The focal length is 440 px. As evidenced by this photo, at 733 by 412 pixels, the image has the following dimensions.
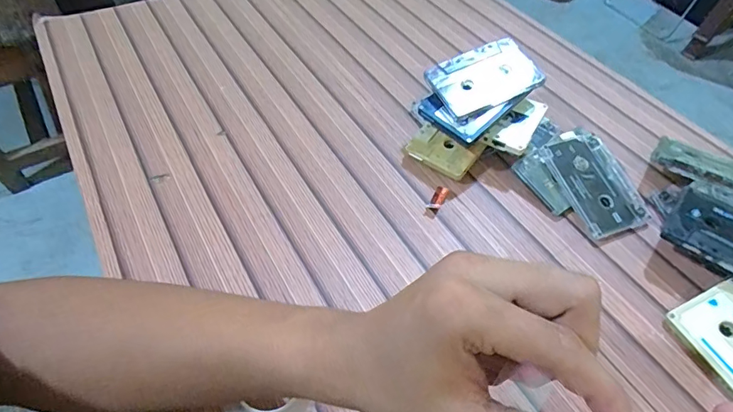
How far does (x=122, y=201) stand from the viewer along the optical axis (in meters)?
0.401

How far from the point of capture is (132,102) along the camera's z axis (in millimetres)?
497

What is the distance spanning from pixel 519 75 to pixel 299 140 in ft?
0.758

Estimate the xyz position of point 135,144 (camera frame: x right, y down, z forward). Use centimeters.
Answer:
(-23.5, -6.2, 44.8)

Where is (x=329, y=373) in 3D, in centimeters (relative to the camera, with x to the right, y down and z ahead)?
(-1.8, 8.2, 21.6)

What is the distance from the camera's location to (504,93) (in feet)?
1.405

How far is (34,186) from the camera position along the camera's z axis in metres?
1.336

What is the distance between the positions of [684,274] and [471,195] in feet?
0.631

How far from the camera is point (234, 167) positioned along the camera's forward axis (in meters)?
0.436

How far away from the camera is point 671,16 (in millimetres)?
2180

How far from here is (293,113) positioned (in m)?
0.487

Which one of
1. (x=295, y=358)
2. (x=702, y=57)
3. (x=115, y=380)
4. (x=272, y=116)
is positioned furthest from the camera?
(x=702, y=57)

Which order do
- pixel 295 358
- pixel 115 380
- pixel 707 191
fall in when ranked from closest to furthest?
pixel 295 358
pixel 115 380
pixel 707 191

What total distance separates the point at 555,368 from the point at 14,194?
1633 mm

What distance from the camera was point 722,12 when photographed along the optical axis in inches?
74.58

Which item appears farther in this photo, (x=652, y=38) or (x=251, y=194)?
(x=652, y=38)

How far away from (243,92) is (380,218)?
242mm

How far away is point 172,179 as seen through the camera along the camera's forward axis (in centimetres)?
41.8

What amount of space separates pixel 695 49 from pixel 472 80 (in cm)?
220.9

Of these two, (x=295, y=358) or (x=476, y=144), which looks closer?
(x=295, y=358)

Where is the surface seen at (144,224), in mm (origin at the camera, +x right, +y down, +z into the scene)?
(-194, 16, 384)

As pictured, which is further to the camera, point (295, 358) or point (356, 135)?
point (356, 135)

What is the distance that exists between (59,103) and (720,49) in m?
2.568
